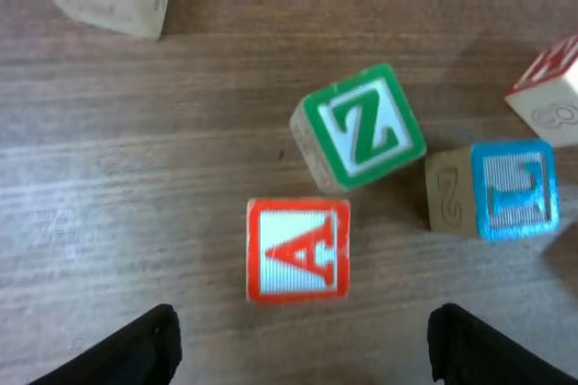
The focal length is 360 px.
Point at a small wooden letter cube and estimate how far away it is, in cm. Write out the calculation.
Location: (133, 16)
Edge pixels: (74, 19), (163, 19)
Apparent size = 163 - 74 = 89 px
Real size ≈ 3.0 cm
Depth = focal length × real size / apparent size = 360 × 3.0 / 89 = 12.1 cm
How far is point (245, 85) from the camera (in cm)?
13.2
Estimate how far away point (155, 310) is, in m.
0.09
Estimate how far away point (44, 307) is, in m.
0.12
